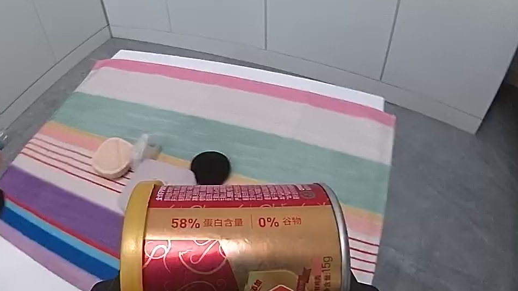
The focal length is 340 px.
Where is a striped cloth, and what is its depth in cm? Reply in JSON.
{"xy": [278, 133], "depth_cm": 48.2}
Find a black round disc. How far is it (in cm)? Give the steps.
Location: (211, 168)
Edges: (190, 167), (230, 167)
Size in pixels = 230 - 190 = 40 px
Physical size ≈ 5.2 cm
Distance = focal length · physical size / size in pixels = 340 · 5.2 / 40 = 44.2 cm
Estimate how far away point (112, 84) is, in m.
0.59
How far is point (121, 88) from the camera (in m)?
0.58
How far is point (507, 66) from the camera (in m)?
0.80
